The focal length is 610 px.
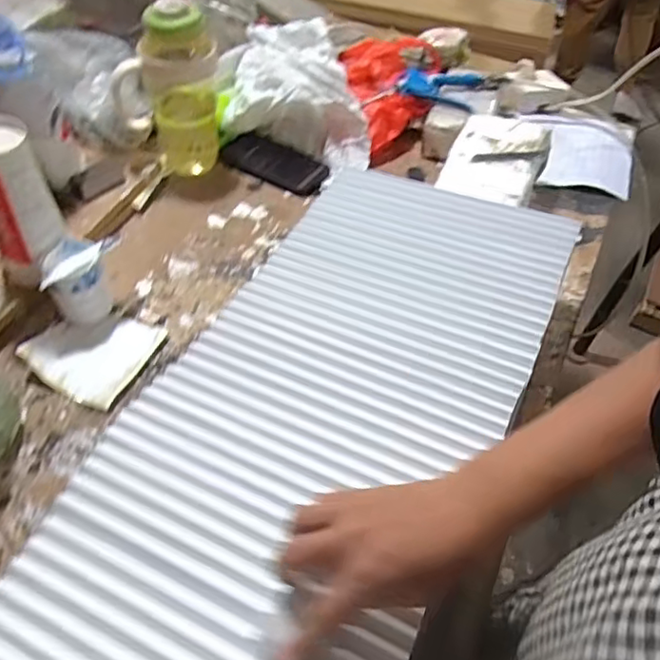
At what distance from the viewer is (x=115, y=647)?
41.6 centimetres

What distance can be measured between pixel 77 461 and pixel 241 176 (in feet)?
1.539

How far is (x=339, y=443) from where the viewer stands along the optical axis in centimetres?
66.7

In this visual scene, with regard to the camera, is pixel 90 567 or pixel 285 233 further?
pixel 285 233

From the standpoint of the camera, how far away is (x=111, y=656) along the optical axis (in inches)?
16.22

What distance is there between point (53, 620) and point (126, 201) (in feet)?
1.798

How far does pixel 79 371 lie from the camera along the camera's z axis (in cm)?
66.6

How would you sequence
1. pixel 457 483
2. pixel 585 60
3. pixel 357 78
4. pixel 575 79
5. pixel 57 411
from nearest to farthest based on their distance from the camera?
pixel 457 483 → pixel 57 411 → pixel 357 78 → pixel 575 79 → pixel 585 60

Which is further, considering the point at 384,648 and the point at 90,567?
the point at 90,567

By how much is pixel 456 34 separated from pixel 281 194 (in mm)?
453

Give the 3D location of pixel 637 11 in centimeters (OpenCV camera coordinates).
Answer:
(95.9, -99.1, 185.7)

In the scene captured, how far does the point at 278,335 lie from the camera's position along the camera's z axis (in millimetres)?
747

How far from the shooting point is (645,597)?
9.26 inches

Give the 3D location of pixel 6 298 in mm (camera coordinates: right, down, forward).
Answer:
(-357, -35, 679)

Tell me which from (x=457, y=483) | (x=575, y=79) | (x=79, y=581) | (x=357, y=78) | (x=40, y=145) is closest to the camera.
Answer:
(x=457, y=483)

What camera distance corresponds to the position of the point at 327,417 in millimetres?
686

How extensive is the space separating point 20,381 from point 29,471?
4.27 inches

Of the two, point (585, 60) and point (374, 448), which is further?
point (585, 60)

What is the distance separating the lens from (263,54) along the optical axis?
35.61 inches

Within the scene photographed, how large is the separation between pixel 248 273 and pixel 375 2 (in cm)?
145.2

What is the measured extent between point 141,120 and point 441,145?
0.427m

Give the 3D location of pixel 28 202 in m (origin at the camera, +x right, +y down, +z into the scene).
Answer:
(-0.309, -0.131, 0.629)

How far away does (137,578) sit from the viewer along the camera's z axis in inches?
17.51
